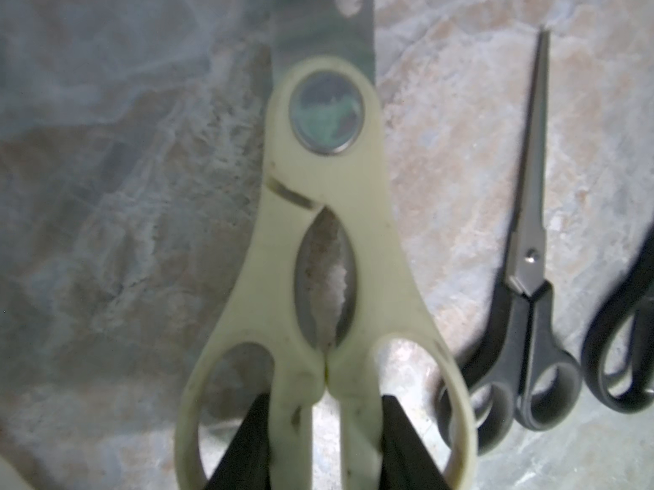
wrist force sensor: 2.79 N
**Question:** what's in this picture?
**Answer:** a big pair of cream-handled scissors lies on a marbled surface next to a smaller black-handled pair, with part of another black handle at the right edge and dark gripper tips at the bottom.

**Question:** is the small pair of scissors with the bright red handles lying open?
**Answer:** its handles are black, and it's closed

**Question:** Depth estimate for the surface at 145,184, please. In cm, please.
**Answer:** I'd estimate 7.4 centimetres.

**Question:** How much extra distance from the camera does the surface at 641,199 have compared with the surface at 115,38, in cm?
**Answer:** The surface at 641,199 sits 4.8 centimetres further back.

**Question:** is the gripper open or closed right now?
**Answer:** it looks open, with a gap between its two dark fingers.

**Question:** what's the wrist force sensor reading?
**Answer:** it's reading 2.79 N.

**Question:** Report the depth value at the surface at 312,126. In cm, please.
**Answer:** Depth: 6.6 centimetres.

